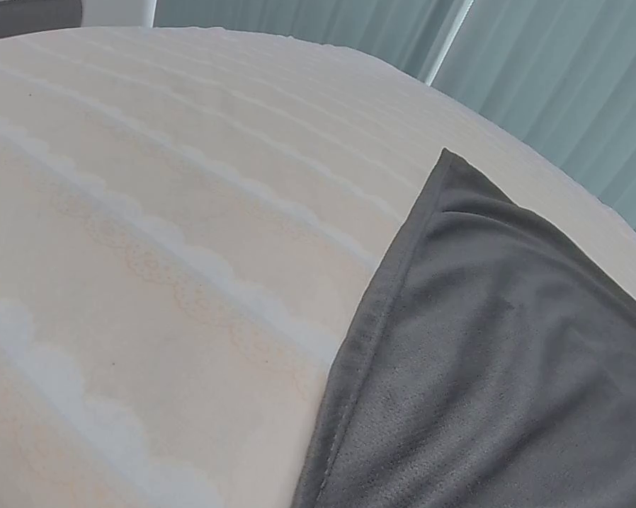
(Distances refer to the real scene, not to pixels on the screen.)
The spot at column 190, row 142 and the spot at column 160, row 258 sit about 132 mm from each other.
The camera sees the spot at column 265, row 233 at a depth of 193 mm.
Straight-line distance, the spot at column 265, row 233 to the spot at column 13, row 206: 126 mm.
